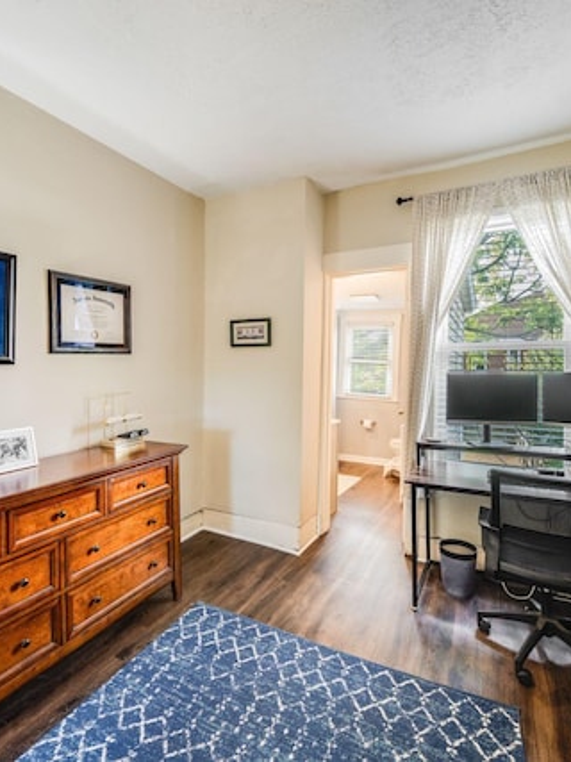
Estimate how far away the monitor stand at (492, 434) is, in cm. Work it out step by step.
Endpoints: (467, 436), (512, 433)
True span ≈ 31.5 cm
Span in the image = sqrt((512 - 467)^2 + (436 - 433)^2) = 45 px
Focal length ≈ 400 px
Distance = focal length * true span / span in the image = 400 * 31.5 / 45 = 280.0 cm
